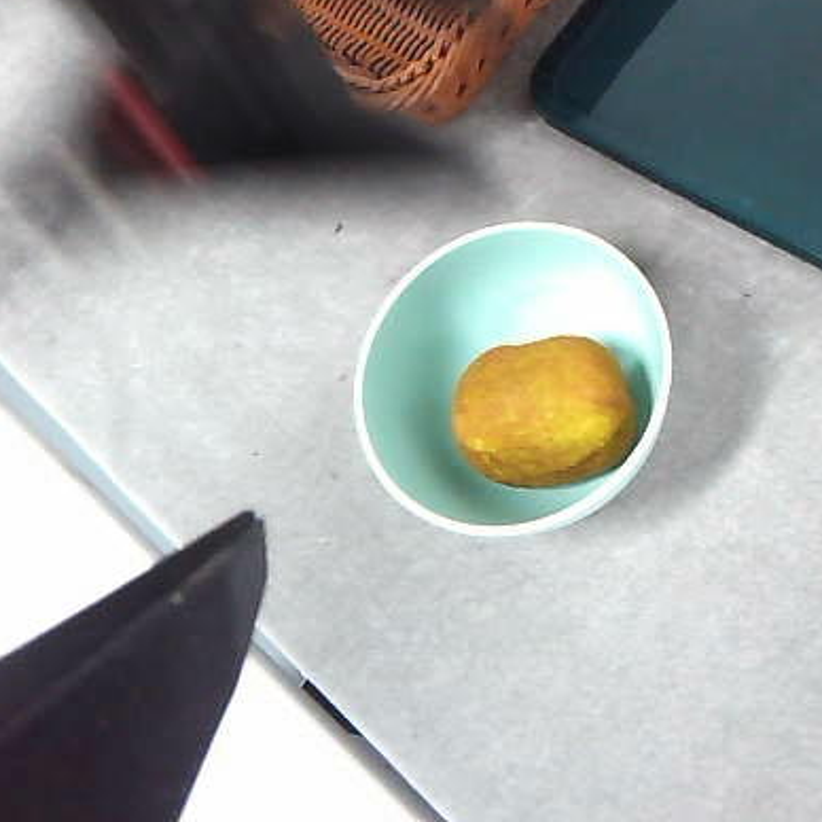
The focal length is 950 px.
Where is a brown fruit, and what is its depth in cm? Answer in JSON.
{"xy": [545, 414], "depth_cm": 34.6}
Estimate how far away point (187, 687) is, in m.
0.100
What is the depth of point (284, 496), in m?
0.412
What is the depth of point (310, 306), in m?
0.448
